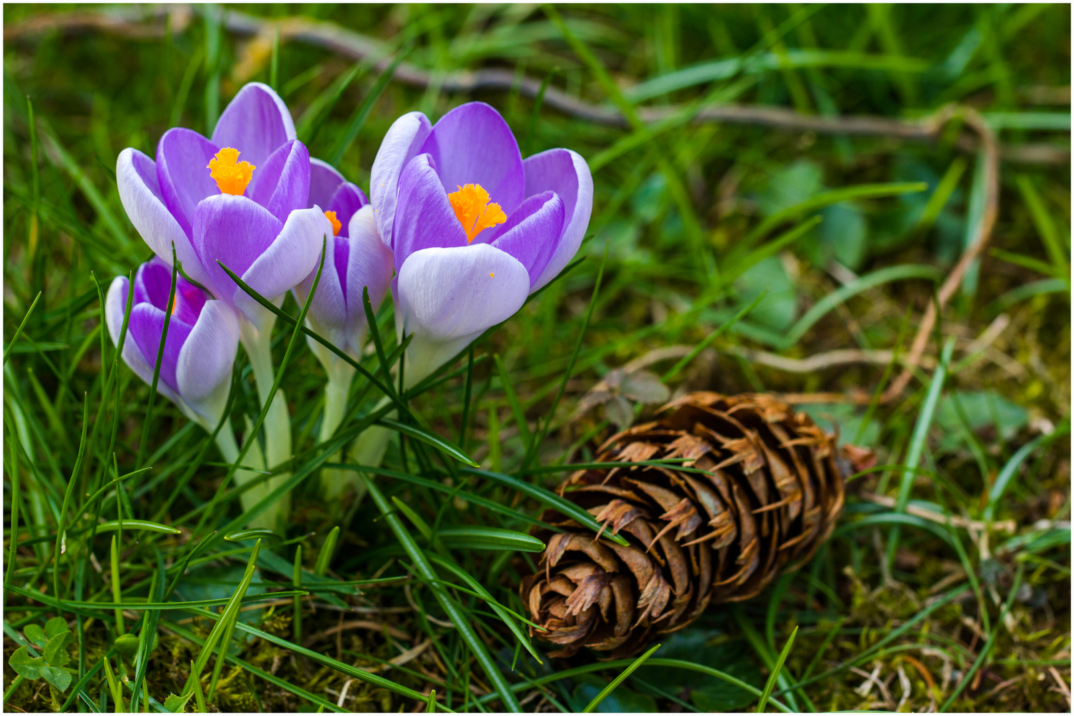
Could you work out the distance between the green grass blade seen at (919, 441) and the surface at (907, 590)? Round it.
about 4 centimeters

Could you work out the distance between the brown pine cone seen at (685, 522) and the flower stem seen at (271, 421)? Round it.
about 8 centimeters

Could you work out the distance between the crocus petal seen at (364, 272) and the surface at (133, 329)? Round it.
about 4 centimeters

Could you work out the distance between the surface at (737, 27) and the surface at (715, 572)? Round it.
about 22 centimeters

